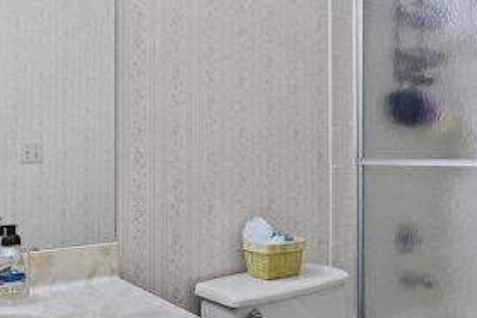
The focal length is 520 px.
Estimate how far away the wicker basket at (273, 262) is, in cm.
171.5
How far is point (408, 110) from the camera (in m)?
2.056
